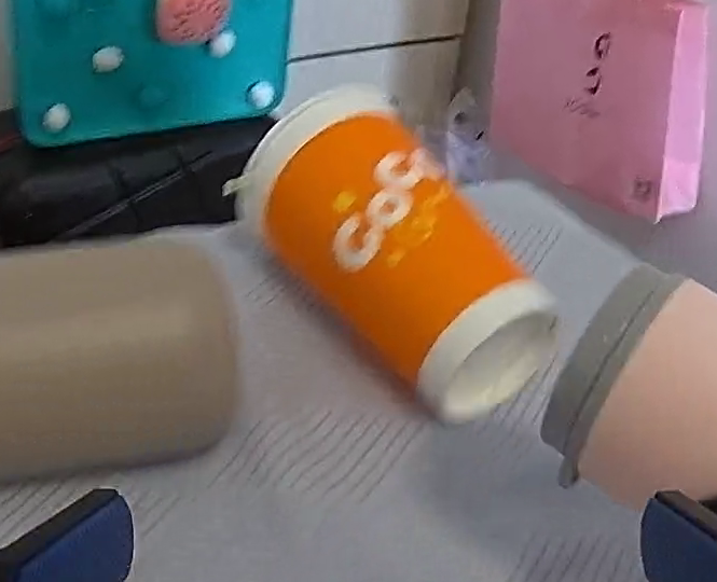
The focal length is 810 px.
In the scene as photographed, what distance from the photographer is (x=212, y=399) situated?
0.853 ft

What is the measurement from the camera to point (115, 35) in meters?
0.724

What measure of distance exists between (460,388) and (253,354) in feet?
0.286

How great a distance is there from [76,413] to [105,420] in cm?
1.0

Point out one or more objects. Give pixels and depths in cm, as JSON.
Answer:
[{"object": "teal bag", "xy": [152, 54], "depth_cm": 75.7}, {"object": "tan cup", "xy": [73, 360], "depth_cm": 23.4}, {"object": "orange cup", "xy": [400, 259], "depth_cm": 30.1}, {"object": "black suitcase", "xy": [111, 182], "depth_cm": 79.1}, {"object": "pink bag", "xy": [602, 98], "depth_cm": 92.1}]

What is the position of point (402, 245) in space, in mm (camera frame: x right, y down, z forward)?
(17, -17, 302)

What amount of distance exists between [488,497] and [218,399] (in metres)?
0.103

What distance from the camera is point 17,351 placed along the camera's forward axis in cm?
22.7

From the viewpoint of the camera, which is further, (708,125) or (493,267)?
(708,125)

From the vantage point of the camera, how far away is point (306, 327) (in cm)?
34.7

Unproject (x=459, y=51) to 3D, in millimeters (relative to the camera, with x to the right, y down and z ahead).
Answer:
(161, -385, 1245)

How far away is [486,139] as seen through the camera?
120.3cm

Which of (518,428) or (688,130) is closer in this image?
(518,428)

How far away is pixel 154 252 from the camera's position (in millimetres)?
260

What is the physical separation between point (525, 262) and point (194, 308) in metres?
0.211

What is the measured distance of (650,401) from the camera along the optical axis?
0.620ft

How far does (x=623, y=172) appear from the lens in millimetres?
913
